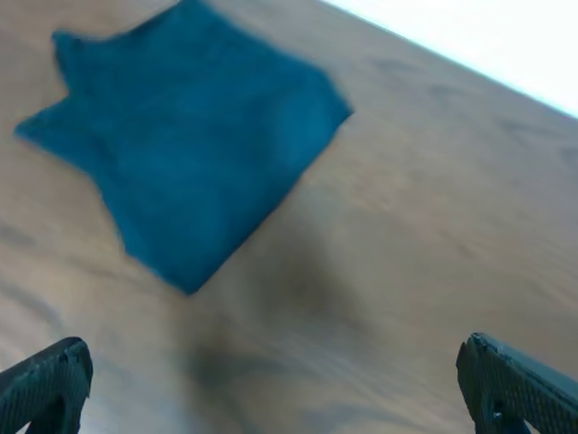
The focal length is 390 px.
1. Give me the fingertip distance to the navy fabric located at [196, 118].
326 mm
